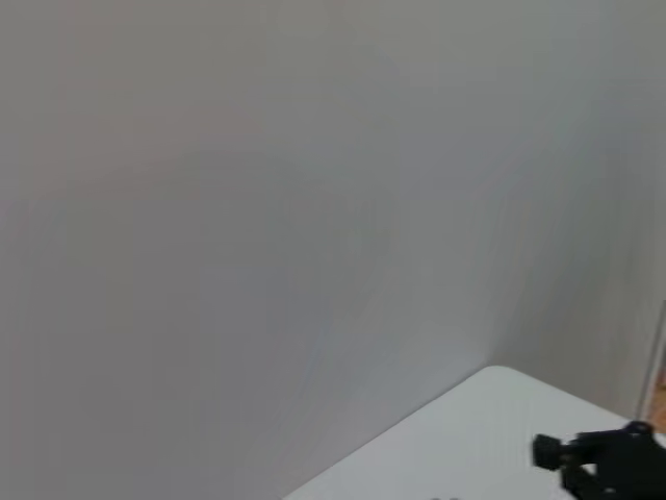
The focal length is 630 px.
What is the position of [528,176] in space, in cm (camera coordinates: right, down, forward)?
(23.3, -8.8, 73.4)

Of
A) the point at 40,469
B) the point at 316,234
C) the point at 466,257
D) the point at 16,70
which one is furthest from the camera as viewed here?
the point at 466,257

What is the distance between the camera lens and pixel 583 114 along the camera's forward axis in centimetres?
78.9

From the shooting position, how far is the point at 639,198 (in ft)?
3.323

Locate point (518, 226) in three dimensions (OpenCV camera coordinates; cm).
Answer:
(22.7, -3.1, 75.2)

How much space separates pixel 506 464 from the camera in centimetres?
62.9

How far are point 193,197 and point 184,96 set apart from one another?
0.065 metres

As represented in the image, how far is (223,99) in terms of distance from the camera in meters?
0.414

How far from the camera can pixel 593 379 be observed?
1.093m

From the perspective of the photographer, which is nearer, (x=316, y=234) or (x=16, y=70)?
(x=16, y=70)

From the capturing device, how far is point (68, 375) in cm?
38.8

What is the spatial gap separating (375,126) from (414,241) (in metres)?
0.135

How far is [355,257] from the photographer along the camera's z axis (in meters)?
0.554

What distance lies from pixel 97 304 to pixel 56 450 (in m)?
0.095

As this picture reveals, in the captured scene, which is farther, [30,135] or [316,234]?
[316,234]

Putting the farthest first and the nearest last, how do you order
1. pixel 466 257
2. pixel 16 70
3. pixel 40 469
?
pixel 466 257
pixel 40 469
pixel 16 70

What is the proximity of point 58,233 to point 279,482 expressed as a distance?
0.315m

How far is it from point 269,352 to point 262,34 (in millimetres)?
241

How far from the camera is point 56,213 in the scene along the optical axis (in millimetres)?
356

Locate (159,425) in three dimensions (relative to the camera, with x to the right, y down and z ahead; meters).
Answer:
(-0.117, 0.121, 0.449)

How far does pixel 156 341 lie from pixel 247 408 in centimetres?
11.6

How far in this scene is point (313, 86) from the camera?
18.32 inches

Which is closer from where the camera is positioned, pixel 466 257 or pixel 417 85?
pixel 417 85
